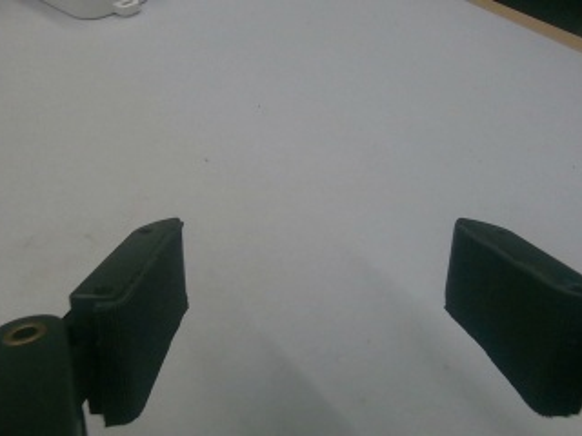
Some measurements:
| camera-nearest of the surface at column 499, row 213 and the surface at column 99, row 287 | the surface at column 99, row 287 |
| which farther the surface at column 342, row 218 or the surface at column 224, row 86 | the surface at column 224, row 86 |
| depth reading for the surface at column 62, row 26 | 27.4 cm |
